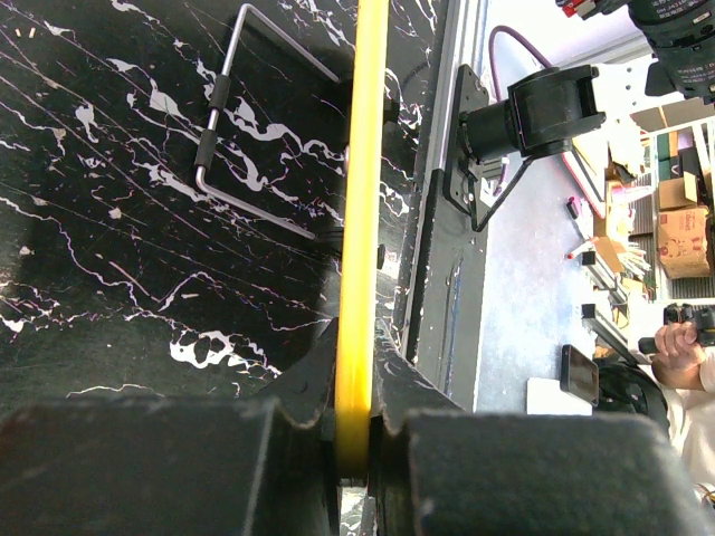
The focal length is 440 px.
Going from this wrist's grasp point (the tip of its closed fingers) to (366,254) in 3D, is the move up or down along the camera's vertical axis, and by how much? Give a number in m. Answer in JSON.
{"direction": "up", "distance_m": 0.023}

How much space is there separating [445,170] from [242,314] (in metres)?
0.31

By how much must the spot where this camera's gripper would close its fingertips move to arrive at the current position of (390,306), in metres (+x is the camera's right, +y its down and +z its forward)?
(0.032, 0.014, 0.273)

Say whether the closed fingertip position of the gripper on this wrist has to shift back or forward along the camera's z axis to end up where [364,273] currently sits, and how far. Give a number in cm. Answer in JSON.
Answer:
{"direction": "back", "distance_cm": 6.4}

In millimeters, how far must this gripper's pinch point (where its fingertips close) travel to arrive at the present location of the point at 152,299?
164

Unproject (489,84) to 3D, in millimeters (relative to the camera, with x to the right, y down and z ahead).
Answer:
(190, -272, 627)

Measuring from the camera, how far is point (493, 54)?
2.006 ft

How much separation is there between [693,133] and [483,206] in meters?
4.20

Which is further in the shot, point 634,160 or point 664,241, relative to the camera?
point 664,241

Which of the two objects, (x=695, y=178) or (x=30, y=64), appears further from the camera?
(x=695, y=178)

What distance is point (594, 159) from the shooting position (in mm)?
933

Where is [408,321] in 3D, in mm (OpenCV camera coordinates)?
(50, 50, 447)

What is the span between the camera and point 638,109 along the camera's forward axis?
1.470 feet

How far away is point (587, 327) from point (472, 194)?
0.47 metres

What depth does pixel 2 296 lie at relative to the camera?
8.21 inches

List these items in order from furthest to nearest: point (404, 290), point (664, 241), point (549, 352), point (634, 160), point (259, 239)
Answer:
point (664, 241), point (634, 160), point (549, 352), point (404, 290), point (259, 239)

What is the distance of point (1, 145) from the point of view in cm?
21.4

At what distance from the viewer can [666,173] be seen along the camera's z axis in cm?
361.0

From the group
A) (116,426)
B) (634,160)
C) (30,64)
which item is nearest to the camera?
(116,426)

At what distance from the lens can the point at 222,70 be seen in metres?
0.31

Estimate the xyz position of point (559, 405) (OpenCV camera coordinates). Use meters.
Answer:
(0.322, 0.216, 0.696)

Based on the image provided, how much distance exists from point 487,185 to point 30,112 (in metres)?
0.50

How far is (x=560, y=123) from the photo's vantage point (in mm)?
446

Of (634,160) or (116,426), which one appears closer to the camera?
(116,426)

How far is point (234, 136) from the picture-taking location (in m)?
0.31

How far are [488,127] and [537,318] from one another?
319mm

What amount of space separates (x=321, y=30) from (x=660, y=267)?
152.27 inches
